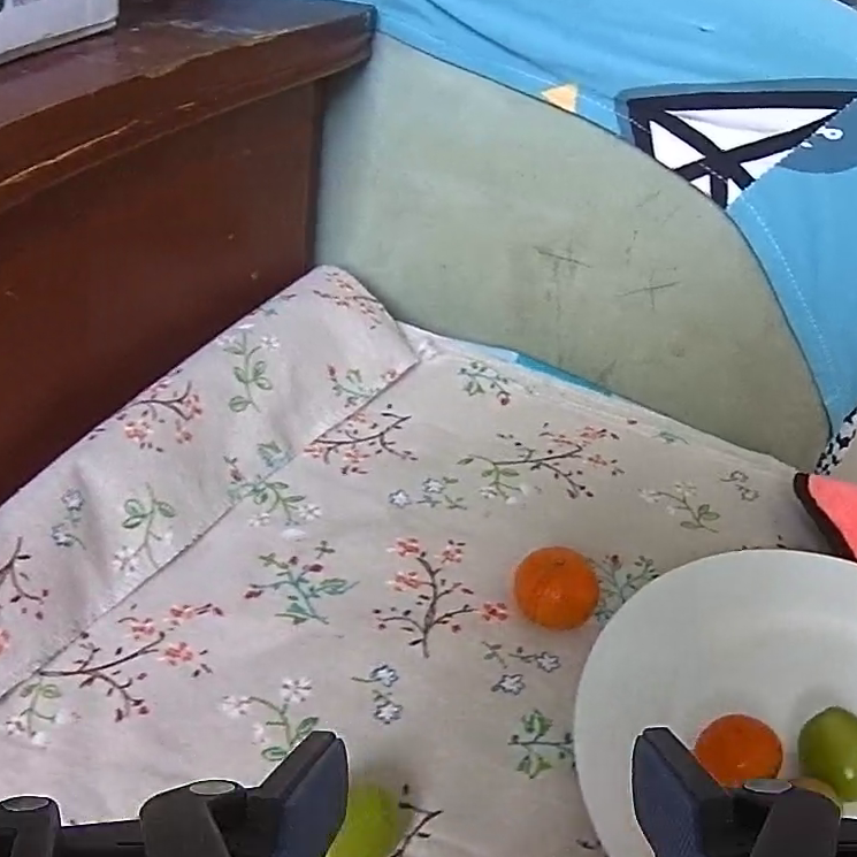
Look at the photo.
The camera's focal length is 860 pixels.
Input: If an object at the centre and the green fruit at (841, 752) were listed from left to right, would the green fruit at (841, 752) be listed after or before the centre object?
Output: after
Input: The green fruit at (841, 752) is not as close as the small orange at (553, 581) to which side edge of the photo, right or left?
Output: left
Input: If your eyes travel up the frame, which of the small orange at (553, 581) or the green fruit at (841, 752) is the final one they meet?
Output: the small orange
